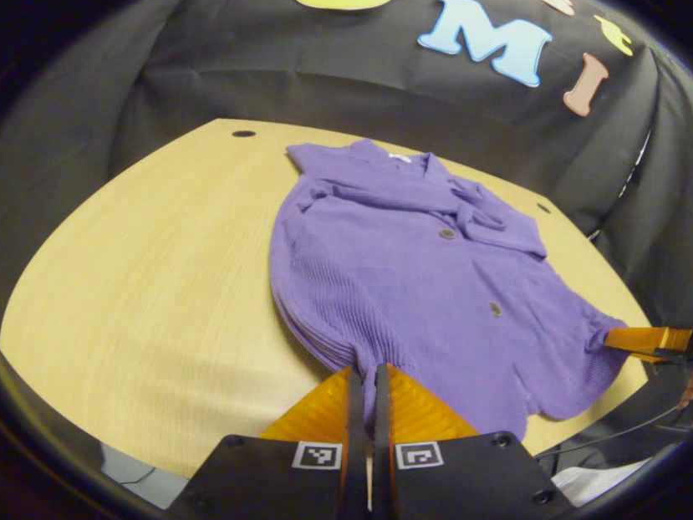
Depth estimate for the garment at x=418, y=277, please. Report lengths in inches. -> The depth is 11.1 inches.
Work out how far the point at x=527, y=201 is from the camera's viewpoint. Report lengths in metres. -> Around 0.666 metres.
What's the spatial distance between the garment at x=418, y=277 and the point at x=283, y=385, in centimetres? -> Roughly 18.6 centimetres.
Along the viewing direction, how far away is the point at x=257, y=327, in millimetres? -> I'd estimate 205 millimetres.
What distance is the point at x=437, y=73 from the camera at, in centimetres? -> 53.7 centimetres from the camera.
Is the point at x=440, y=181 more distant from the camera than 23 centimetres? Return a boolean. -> true
